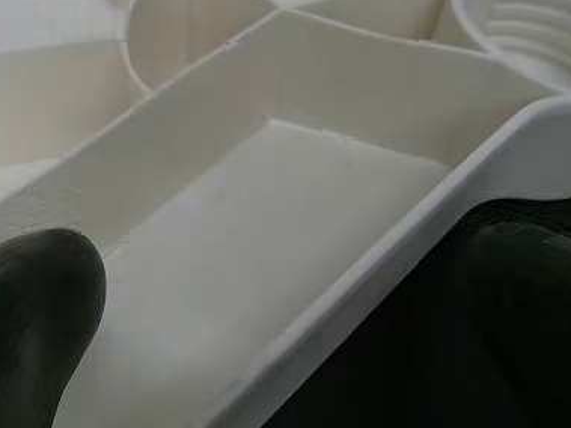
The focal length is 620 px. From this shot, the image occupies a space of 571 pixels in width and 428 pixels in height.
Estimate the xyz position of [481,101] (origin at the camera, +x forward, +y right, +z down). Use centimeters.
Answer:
(13.7, 4.2, -2.4)

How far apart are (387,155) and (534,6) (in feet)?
0.206

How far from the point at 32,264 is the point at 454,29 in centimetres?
11.8

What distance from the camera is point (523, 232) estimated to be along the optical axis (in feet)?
0.306

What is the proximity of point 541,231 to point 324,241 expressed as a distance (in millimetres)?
58

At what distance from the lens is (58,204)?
0.400ft

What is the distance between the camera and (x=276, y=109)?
161mm

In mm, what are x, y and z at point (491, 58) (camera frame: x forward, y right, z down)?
(137, 44, -34)

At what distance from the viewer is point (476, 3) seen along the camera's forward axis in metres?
0.166

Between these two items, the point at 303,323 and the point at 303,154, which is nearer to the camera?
the point at 303,323

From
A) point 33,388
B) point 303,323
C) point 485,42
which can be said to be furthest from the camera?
point 485,42

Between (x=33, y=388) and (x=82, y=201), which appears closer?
(x=33, y=388)

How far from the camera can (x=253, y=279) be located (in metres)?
0.136

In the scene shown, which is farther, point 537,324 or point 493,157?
point 493,157

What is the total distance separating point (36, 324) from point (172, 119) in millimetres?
77

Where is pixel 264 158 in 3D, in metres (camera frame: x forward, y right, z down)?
(0.156, -0.006, -0.014)

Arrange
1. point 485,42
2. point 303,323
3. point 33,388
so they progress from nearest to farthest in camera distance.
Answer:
1. point 33,388
2. point 303,323
3. point 485,42

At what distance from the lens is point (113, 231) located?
137mm

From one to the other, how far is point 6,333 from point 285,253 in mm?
83

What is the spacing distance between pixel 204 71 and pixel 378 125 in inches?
1.77

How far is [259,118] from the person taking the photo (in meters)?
0.159

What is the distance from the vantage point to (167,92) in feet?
0.447

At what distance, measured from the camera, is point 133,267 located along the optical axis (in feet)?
0.443
